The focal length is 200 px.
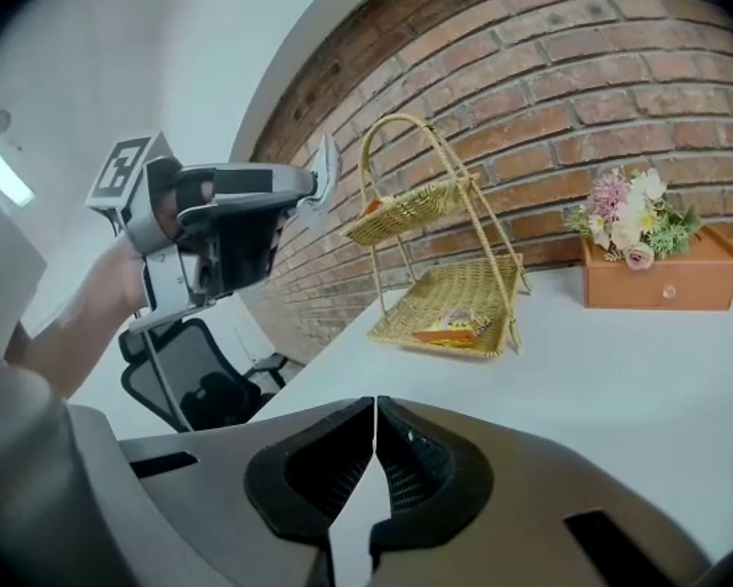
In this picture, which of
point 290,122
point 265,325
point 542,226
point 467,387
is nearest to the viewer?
point 467,387

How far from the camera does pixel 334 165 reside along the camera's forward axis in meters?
0.152

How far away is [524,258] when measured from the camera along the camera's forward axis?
0.351 metres

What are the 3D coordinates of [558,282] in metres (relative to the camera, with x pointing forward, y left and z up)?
(0.279, -0.347, 0.022)

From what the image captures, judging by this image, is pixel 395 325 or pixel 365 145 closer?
pixel 365 145

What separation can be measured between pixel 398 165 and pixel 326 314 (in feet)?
2.544

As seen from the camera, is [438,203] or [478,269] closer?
[438,203]

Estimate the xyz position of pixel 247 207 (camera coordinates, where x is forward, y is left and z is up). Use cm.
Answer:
(13.6, 9.0, 6.5)

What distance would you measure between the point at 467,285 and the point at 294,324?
1.309m

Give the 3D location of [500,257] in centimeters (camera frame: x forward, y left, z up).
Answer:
(34.8, -26.1, 7.3)

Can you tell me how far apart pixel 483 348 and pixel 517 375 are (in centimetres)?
5.9

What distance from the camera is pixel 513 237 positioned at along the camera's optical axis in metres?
0.347

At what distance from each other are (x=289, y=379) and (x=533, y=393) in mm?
2225

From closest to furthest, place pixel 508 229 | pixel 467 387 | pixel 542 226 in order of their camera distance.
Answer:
pixel 467 387, pixel 542 226, pixel 508 229

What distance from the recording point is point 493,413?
0.169 m

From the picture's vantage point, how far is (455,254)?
0.450 metres

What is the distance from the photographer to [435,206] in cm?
19.3

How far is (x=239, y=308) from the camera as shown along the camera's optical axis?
2318 mm

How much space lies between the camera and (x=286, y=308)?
1366mm

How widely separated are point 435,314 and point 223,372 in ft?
3.634

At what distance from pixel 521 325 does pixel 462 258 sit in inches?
9.08

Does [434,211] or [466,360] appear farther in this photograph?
[466,360]

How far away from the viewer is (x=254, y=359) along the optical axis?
235.3 centimetres
